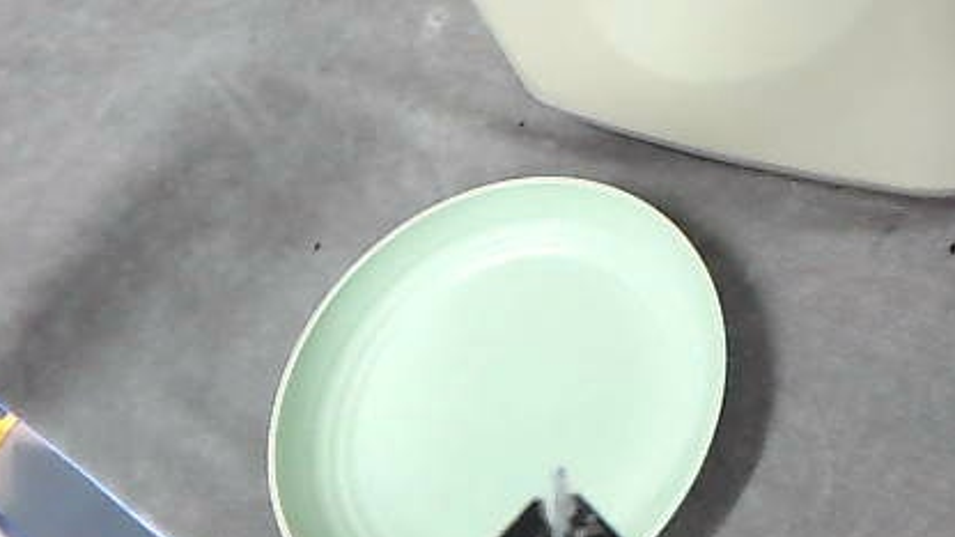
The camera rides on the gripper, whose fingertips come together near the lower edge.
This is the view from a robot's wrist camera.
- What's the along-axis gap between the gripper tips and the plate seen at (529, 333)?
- around 286 millimeters
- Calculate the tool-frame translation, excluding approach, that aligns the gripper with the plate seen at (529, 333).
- 12 millimeters left; 87 millimeters down
